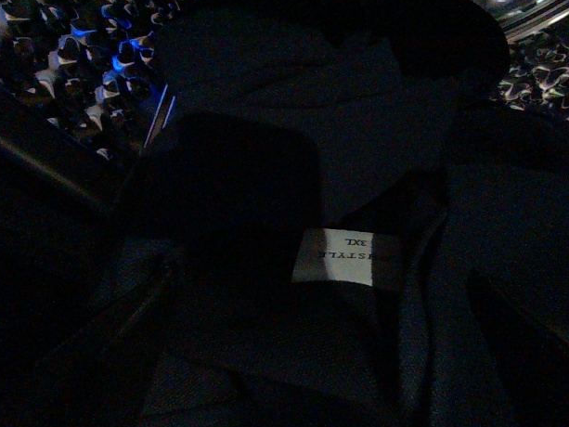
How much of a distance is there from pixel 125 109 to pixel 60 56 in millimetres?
57

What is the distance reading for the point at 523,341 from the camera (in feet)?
0.258

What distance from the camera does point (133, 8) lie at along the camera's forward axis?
11.91 inches

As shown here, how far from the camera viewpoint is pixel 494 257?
0.407 feet

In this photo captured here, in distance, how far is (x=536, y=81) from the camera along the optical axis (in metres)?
0.359

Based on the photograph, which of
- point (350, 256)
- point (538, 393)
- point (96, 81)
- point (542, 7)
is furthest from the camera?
point (542, 7)

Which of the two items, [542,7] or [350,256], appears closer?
[350,256]

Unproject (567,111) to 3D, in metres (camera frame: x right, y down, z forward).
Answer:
(0.267, -0.096, 0.344)

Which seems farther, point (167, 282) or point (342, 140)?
point (342, 140)

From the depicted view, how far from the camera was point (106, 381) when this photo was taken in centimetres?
7.0

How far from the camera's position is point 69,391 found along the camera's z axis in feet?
0.201

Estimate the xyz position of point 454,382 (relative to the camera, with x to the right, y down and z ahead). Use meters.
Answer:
(0.045, 0.045, 0.096)

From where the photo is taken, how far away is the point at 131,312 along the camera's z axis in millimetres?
80

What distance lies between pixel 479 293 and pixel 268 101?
0.395 ft

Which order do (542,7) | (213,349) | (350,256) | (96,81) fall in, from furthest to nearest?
(542,7)
(96,81)
(350,256)
(213,349)

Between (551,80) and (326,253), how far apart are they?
0.343 metres

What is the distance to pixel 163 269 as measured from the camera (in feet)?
0.316

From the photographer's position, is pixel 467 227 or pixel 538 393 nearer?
pixel 538 393

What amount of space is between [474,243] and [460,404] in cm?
5.4

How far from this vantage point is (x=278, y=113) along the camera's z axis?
162mm

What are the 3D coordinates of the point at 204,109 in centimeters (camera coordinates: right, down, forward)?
(-3.6, -4.7, 16.7)

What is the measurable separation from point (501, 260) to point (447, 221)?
0.021 m
